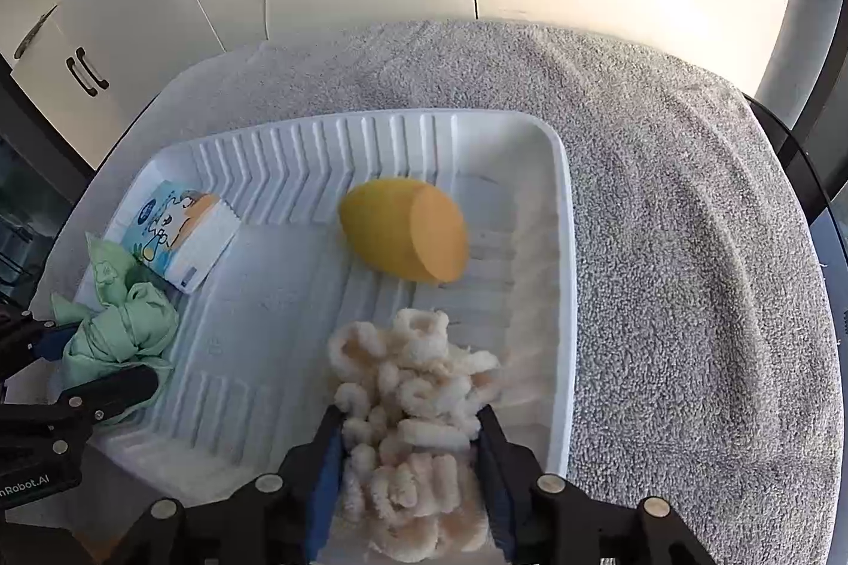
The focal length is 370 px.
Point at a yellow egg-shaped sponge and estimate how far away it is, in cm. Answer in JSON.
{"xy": [405, 226], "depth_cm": 12.3}
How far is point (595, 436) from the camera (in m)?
0.119
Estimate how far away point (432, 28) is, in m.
0.254
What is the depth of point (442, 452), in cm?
9.4
